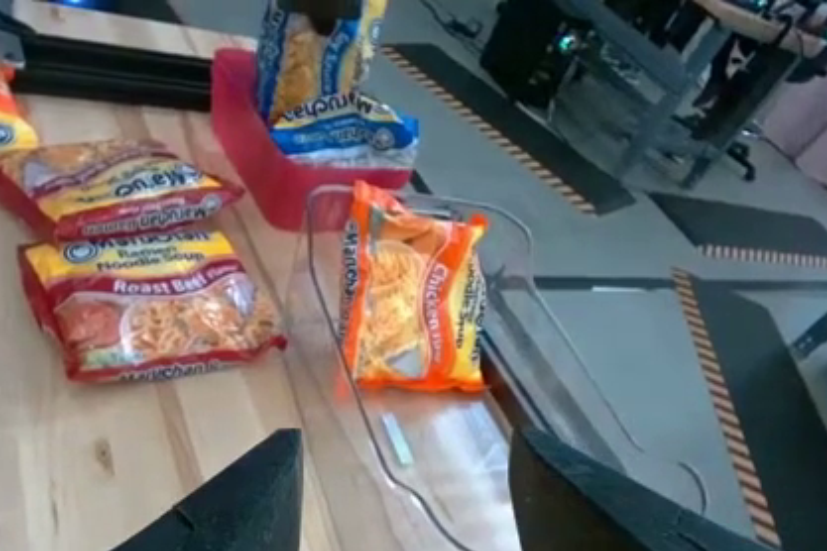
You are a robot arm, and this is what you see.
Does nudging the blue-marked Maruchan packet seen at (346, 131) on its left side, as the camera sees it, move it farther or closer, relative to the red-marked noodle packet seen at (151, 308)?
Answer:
Farther.
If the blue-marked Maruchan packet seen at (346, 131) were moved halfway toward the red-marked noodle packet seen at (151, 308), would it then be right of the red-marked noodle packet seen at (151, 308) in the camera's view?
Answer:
Yes.
